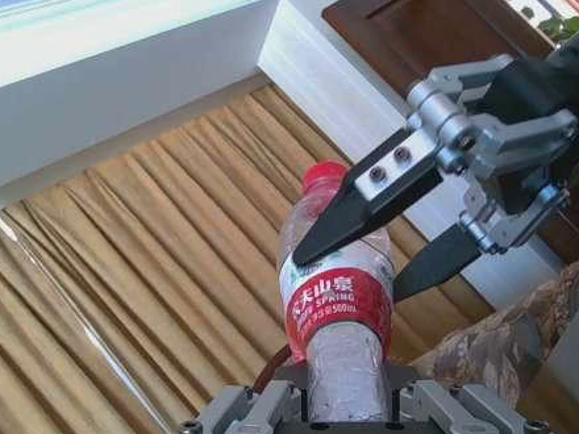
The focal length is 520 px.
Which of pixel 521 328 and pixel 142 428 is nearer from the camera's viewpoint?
pixel 521 328

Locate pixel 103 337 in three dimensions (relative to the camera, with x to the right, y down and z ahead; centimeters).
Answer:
(-77.0, 50.1, 215.4)

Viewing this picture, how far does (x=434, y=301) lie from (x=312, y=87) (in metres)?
1.310

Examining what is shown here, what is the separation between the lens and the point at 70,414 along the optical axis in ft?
6.446

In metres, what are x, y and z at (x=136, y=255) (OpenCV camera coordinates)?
(-0.705, 0.183, 2.425)

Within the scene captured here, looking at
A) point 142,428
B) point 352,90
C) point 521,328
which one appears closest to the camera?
point 521,328

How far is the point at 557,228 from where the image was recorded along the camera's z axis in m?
1.982

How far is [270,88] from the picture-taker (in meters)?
3.245

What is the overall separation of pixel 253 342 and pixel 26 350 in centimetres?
92.6

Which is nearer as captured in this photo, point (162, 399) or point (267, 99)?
point (162, 399)

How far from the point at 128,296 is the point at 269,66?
1.316m

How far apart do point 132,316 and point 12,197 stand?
28.78 inches

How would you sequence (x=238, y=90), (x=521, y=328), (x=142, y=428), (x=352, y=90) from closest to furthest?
(x=521, y=328) → (x=142, y=428) → (x=352, y=90) → (x=238, y=90)

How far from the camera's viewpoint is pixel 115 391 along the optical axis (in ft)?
6.751

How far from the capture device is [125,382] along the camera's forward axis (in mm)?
2085

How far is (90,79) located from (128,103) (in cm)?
29.4

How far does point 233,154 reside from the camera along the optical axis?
2.908m

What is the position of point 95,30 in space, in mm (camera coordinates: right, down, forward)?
(-677, -649, 1905)

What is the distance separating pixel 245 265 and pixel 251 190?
45.5 centimetres

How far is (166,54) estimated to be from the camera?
2146 mm

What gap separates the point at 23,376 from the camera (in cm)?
198.8

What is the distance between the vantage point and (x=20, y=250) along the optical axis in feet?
7.343

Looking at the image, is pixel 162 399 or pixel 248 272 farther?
pixel 248 272
